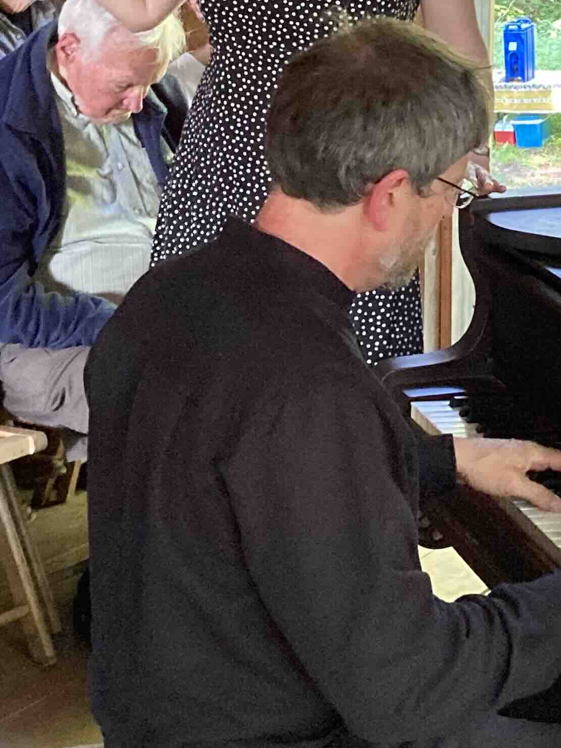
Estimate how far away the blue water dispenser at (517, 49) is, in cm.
755.9
